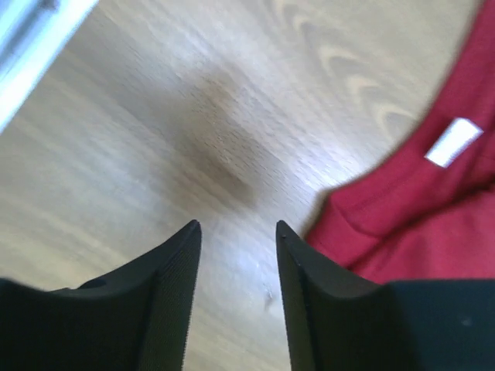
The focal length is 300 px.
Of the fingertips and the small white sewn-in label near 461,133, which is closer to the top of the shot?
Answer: the small white sewn-in label near 461,133
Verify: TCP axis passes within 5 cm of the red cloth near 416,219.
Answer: no
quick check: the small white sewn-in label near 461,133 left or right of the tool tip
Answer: right
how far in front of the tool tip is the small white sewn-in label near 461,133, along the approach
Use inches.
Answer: 1.8
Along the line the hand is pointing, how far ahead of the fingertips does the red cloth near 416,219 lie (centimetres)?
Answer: 2.1
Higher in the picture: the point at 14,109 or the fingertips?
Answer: the point at 14,109
